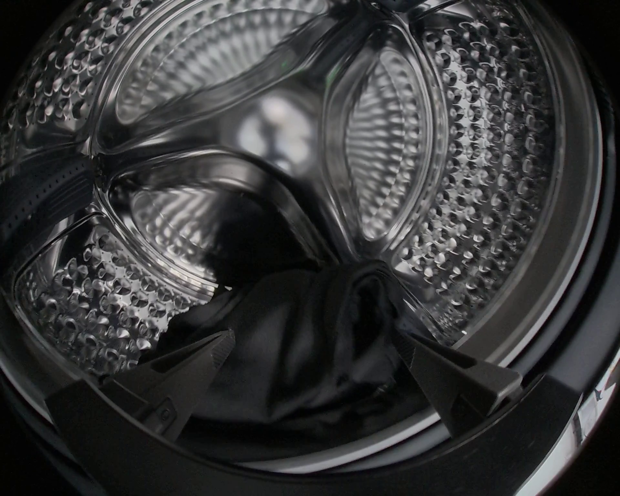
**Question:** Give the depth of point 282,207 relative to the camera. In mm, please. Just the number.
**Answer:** 194

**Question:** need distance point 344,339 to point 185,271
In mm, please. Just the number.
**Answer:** 242

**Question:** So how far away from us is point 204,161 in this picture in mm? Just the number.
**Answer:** 148

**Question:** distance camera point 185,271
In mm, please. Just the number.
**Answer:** 216

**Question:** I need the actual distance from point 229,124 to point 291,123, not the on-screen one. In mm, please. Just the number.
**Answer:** 59

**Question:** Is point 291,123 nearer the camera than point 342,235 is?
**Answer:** Yes.

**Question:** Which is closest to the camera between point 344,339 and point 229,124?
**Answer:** point 344,339

